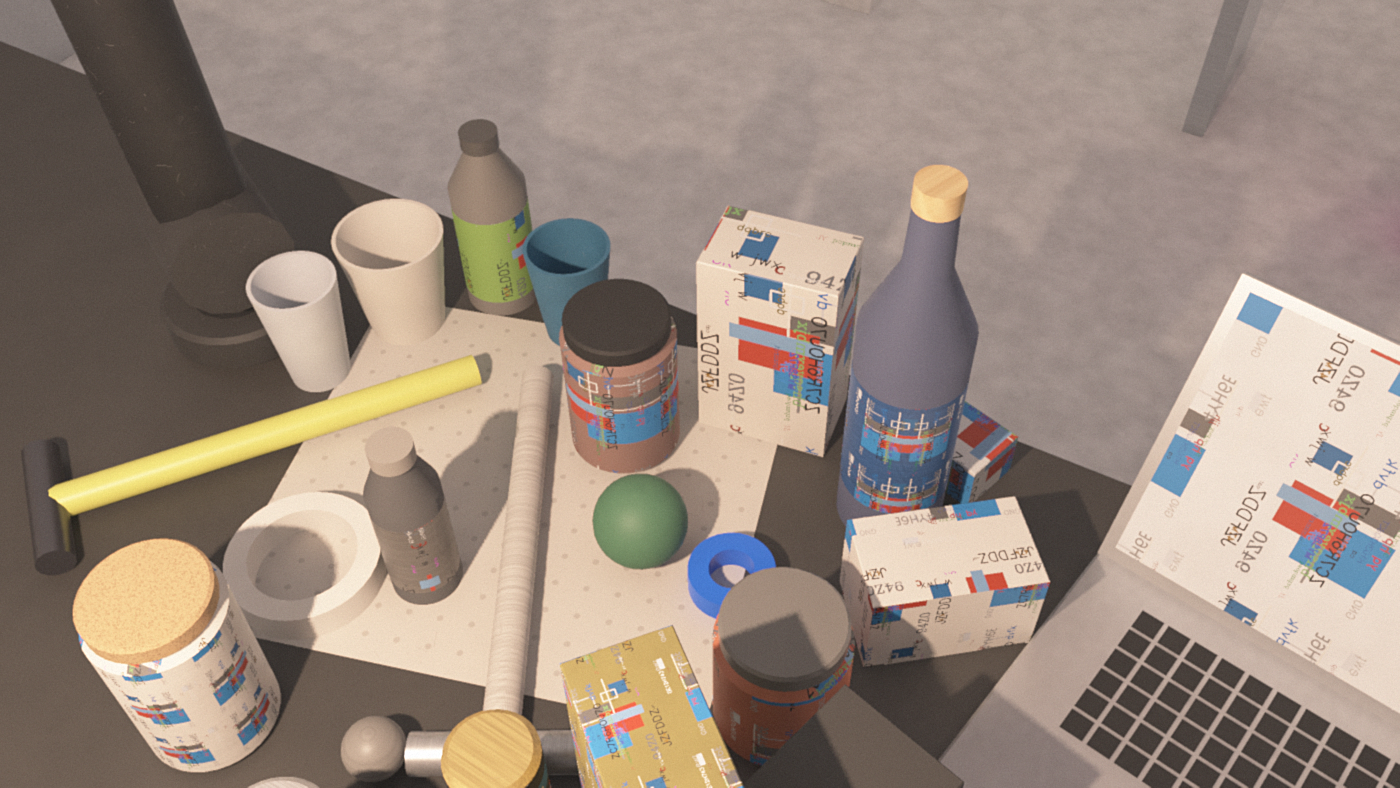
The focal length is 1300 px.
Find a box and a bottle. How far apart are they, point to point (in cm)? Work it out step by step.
Box: pixel (941, 581), depth ~ 81.9 cm
Bottle: pixel (910, 364), depth ~ 78.7 cm
Gap across the image ~ 13.8 cm
Depth gap = 81.9 - 78.7 = 3.2 cm
Total distance = sqrt(gap across the image**2 + depth gap**2) = sqrt(13.8**2 + 3.2**2) = 14.2 cm
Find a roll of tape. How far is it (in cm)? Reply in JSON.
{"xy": [318, 607], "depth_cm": 87.0}
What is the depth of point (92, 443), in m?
0.999
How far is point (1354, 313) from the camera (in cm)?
232.7
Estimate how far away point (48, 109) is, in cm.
128.8
